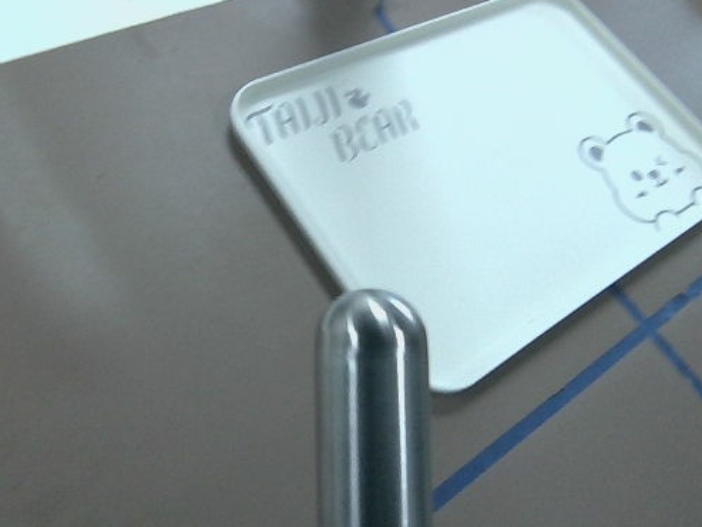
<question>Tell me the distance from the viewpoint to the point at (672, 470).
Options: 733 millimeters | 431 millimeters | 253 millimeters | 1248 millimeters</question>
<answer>431 millimeters</answer>
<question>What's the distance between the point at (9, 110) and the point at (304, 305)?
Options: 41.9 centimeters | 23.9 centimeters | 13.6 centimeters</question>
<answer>23.9 centimeters</answer>
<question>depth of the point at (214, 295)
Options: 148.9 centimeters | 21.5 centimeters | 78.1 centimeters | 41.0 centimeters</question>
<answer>41.0 centimeters</answer>
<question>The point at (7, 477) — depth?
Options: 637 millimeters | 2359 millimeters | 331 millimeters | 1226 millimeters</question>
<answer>331 millimeters</answer>
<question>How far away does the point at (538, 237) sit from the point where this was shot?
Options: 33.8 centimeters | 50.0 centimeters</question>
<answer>50.0 centimeters</answer>
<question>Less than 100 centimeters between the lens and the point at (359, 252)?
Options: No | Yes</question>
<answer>Yes</answer>
